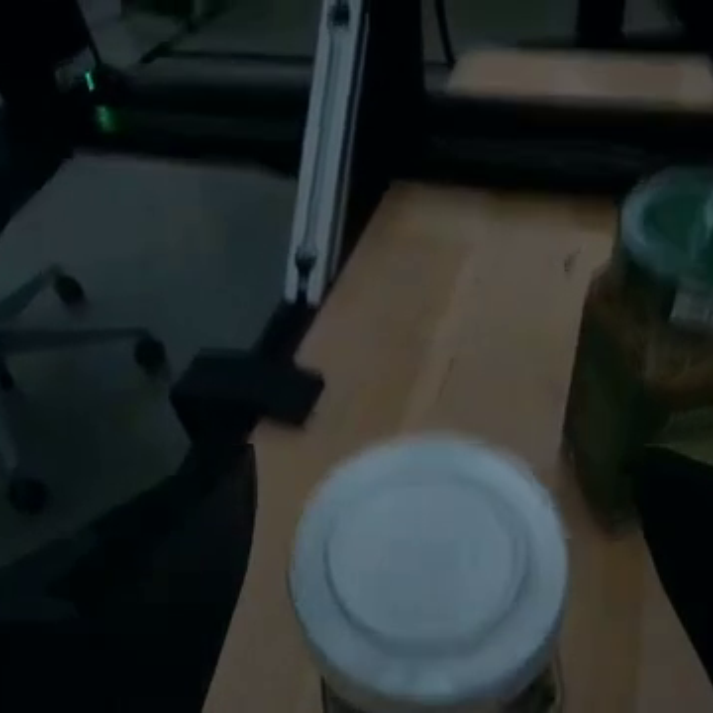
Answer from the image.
Prompt: What's the left-right, up-down, front-back correction to get the jaws on the white-lidded jar @ (430, 571)? [m]
Response: left: 0.005 metres, then down: 0.009 metres, then back: 0.015 metres

Prompt: Relative to the gripper's current aim, how far over and up or down is the green-lidded jar @ (688, 325)?
A. right: 0.056 metres, then up: 0.011 metres B. left: 0.056 metres, then up: 0.011 metres
Response: A.

Prompt: What advance is still needed to bring the fingertips level with the green-lidded jar @ (688, 325)?
A. 0.045 metres B. 0.030 metres
Response: A.

